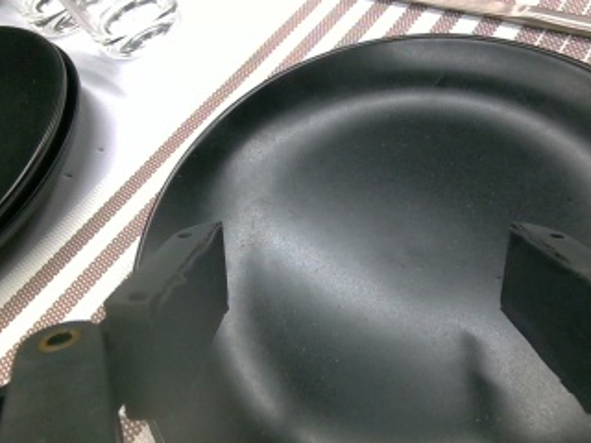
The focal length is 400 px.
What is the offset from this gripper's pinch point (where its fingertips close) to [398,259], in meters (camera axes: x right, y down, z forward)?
(0.022, 0.009, 0.045)

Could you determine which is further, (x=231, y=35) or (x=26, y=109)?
(x=231, y=35)

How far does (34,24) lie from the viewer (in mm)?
325

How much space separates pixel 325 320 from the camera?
15.2 centimetres

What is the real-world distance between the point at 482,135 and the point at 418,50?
0.052m

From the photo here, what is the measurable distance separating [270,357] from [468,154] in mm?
117

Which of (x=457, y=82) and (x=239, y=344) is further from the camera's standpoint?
(x=457, y=82)

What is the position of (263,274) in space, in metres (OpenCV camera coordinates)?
(-0.013, 0.022, 0.168)

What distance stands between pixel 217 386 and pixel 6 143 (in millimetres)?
192

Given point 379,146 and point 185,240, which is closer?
point 185,240

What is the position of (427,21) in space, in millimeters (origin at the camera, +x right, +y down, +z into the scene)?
(78, -119, 230)

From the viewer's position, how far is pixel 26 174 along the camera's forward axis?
194mm

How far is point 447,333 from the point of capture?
139 mm

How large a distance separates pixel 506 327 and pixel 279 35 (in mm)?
215

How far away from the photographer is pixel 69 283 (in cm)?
20.1

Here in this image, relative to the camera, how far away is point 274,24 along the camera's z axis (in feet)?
0.865

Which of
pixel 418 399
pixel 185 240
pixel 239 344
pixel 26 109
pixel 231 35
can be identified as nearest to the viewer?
pixel 185 240

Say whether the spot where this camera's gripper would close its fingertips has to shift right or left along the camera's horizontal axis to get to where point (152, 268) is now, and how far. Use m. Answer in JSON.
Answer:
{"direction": "left", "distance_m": 0.046}

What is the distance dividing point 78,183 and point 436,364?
20.9 centimetres

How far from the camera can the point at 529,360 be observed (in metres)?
0.126

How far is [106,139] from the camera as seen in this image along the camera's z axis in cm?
24.8

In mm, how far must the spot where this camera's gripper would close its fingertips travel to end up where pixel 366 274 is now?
49

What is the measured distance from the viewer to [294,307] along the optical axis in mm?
157

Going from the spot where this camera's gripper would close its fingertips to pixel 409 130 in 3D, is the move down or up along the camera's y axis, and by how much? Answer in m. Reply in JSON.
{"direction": "up", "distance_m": 0.049}

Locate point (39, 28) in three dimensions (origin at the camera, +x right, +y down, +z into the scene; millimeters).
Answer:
(-197, -149, 326)

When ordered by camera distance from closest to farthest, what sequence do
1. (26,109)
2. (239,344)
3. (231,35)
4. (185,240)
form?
(185,240) < (239,344) < (26,109) < (231,35)

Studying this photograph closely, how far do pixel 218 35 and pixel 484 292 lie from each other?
0.233 metres
